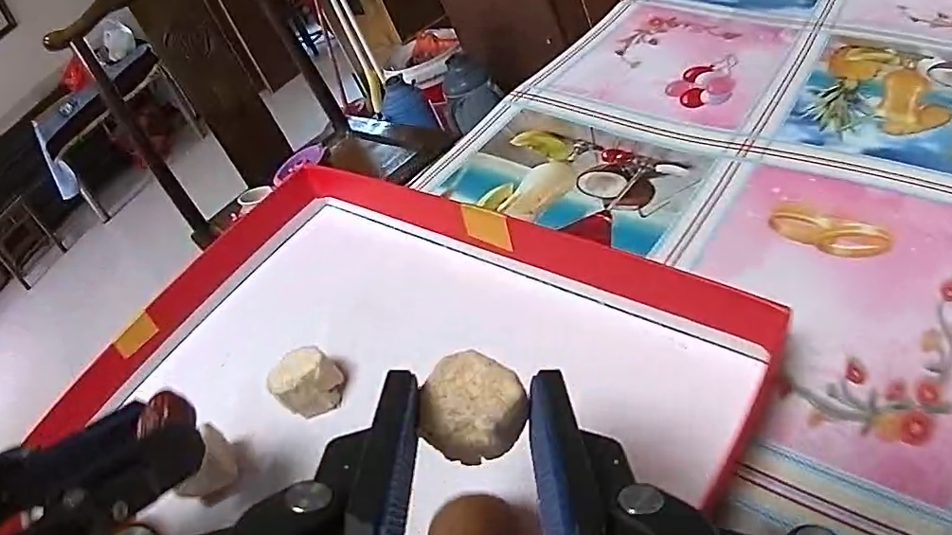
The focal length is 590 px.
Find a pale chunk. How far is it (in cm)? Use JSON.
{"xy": [304, 382], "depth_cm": 20.0}
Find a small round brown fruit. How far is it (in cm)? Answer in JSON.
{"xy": [477, 531], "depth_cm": 13.8}
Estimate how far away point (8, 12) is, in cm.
319.6
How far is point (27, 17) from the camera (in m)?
3.306
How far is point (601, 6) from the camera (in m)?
1.343
